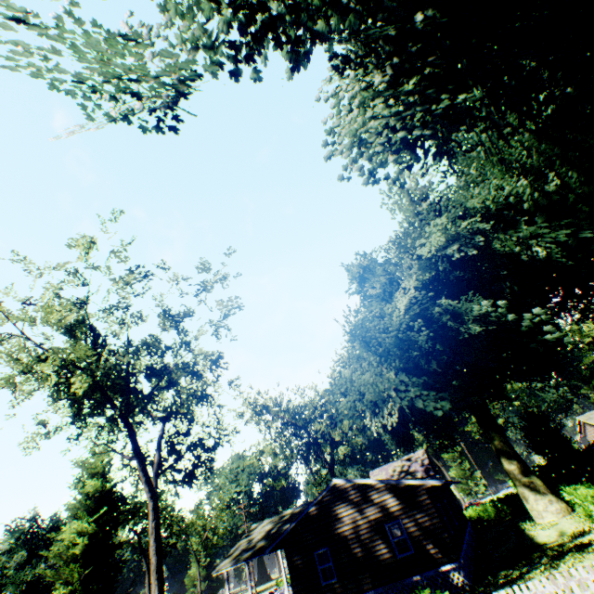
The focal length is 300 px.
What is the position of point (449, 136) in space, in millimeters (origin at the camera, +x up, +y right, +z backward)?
(4548, 4337, -8438)

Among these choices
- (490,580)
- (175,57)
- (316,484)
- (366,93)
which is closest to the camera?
(175,57)

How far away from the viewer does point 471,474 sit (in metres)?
75.1

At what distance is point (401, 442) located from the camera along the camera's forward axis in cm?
3000

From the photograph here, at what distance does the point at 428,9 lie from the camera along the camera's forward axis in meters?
7.62

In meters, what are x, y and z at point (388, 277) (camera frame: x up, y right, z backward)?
(1.80, 8.22, -26.72)

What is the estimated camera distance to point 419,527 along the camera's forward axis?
674 inches

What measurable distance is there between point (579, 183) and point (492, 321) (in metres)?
10.7

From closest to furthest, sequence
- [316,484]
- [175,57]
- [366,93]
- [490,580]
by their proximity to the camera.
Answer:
[175,57]
[366,93]
[490,580]
[316,484]

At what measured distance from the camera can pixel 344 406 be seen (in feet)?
90.3

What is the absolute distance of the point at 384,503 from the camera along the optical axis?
18406mm

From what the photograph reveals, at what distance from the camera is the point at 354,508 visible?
19.0 meters

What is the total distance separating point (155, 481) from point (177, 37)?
20.9 metres

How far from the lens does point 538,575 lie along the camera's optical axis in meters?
13.3

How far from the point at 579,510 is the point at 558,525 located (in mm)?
1833

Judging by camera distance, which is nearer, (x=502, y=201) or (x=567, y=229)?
(x=567, y=229)

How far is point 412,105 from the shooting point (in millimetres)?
7484

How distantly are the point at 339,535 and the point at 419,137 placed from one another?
2213 cm

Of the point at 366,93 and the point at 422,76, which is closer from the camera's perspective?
the point at 422,76

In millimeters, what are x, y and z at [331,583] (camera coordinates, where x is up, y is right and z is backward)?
(-17127, 2082, -17766)

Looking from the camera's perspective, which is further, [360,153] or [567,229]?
[567,229]

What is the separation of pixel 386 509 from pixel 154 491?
13.8m

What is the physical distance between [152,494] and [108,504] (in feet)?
43.1
